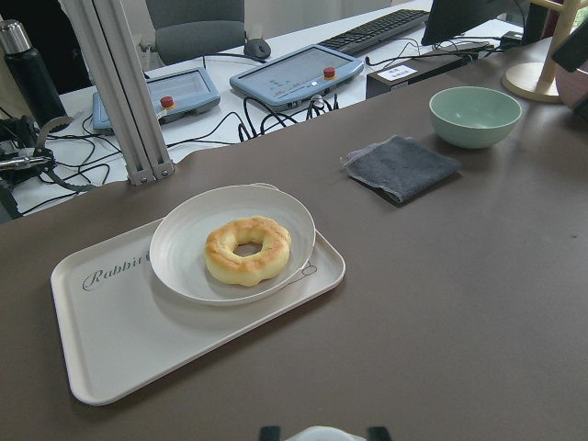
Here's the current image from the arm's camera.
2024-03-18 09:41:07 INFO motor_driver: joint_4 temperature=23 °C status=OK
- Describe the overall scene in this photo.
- A brown table holds a pale tray with a plate and a ring-shaped bread or pastry on it, along with a folded dark grey cloth and a light green bowl. Behind it is a white desk with a keyboard, a mouse, two blue-framed devices with red buttons, and many loose black cables.
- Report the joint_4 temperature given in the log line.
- 23 °C
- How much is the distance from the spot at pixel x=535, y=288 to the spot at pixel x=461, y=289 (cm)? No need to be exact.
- about 8cm
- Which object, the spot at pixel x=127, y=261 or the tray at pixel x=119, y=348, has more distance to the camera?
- the spot at pixel x=127, y=261
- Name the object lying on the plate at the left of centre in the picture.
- A ring-shaped bread or pastry
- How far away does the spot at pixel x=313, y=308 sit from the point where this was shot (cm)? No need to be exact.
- about 46cm
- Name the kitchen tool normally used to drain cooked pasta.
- A colander
